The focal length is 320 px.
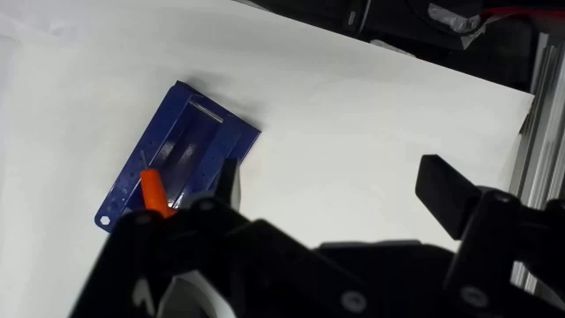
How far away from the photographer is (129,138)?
421 mm

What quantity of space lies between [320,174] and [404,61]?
171mm

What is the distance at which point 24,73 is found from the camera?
16.16 inches

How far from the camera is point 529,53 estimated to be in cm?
40.4

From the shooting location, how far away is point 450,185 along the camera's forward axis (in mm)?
131

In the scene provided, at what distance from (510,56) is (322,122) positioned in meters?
0.253

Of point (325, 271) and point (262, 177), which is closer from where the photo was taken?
point (325, 271)

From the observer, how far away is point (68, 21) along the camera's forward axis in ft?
1.325

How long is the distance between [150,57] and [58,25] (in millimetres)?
121

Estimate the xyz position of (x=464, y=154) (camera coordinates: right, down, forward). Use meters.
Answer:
(0.220, -0.007, 0.397)

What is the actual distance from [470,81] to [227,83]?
0.966 feet

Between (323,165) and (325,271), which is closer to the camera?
(325,271)

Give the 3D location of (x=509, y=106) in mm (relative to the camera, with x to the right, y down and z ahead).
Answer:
(271, -65, 390)

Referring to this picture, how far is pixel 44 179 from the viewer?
43.8 centimetres

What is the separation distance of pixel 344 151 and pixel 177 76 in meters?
0.229

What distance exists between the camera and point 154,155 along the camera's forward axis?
365 millimetres

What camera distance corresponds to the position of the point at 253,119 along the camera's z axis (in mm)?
404

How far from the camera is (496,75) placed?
41.3 centimetres

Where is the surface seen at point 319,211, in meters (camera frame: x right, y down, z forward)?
(0.045, 0.066, 0.415)

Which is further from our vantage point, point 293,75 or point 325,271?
point 293,75

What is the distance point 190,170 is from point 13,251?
1.002 feet
